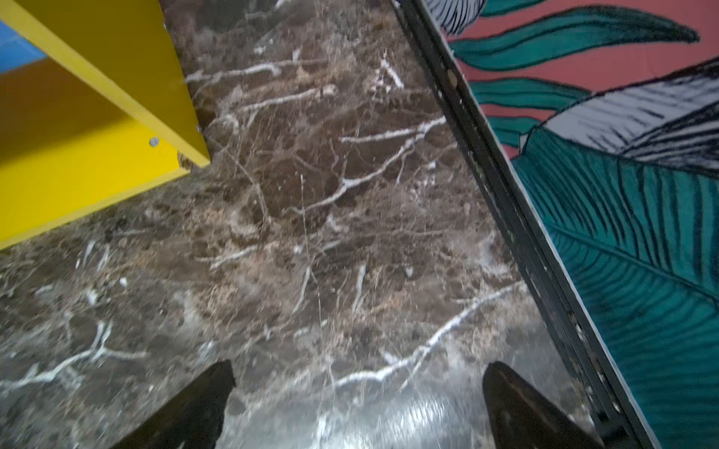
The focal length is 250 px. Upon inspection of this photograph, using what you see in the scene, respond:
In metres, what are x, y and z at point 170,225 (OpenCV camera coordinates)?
(-0.185, -0.005, 0.251)

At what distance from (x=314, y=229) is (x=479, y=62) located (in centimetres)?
27.4

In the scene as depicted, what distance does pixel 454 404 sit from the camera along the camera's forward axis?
22.7 cm

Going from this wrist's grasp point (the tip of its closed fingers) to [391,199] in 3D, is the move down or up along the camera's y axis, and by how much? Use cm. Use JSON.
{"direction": "up", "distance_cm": 8.0}

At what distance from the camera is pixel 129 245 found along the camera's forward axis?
0.247 meters

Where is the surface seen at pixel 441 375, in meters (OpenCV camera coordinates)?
(0.078, 0.123, 0.231)

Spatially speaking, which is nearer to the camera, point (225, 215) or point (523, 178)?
point (225, 215)

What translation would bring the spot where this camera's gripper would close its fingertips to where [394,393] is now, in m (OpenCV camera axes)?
(0.035, 0.087, 0.133)

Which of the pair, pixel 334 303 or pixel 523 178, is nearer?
pixel 334 303

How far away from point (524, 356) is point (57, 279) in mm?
447

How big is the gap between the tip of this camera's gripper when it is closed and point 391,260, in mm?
158

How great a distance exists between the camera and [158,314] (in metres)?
0.236

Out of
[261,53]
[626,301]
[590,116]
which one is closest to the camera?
[590,116]

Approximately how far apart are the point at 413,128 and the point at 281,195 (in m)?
0.156

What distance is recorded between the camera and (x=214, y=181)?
25.9cm

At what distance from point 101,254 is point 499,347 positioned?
391 millimetres

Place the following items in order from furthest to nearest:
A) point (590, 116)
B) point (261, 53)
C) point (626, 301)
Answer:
1. point (261, 53)
2. point (626, 301)
3. point (590, 116)

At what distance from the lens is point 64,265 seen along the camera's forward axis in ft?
0.797

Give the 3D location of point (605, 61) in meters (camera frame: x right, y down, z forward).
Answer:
(0.187, -0.119, 0.188)

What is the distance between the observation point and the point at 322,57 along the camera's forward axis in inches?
11.23

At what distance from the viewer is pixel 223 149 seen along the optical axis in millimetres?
265

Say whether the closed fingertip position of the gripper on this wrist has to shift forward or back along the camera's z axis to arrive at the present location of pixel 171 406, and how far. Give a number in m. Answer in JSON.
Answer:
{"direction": "back", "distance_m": 0.024}

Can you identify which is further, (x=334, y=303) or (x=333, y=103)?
(x=333, y=103)

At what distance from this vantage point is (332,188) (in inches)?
10.23

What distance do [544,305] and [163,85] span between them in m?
0.415

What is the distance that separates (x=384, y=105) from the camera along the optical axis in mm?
276

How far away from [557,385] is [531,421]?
8.83 inches
